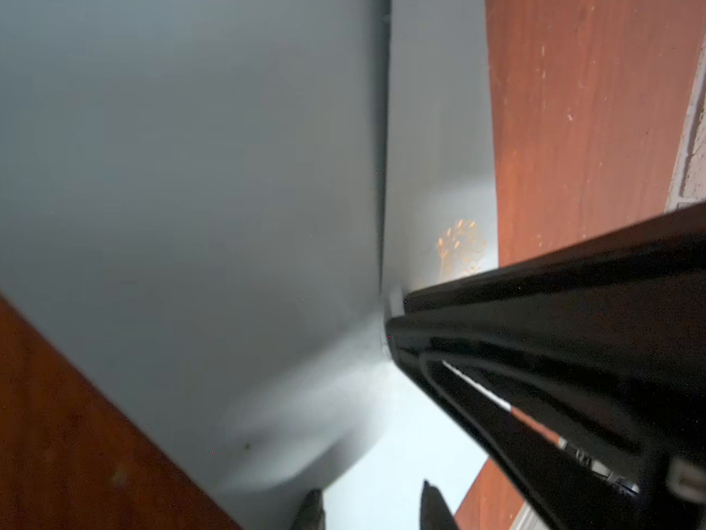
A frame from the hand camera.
Question: camera to the point at (197,274) distance pls
Measure in centimeters. Format: JSON
Answer: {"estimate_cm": 6}

Question: Depth to the point at (399,473), please. Measure in centimeters. Format: JSON
Answer: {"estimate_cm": 12}

Question: distance from camera to the point at (426,57) in centimeters? Format: JSON
Answer: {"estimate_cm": 10}

Question: How far is the point at (316,84) from me, looking through this camera in centimeters? Format: JSON
Answer: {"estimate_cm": 7}

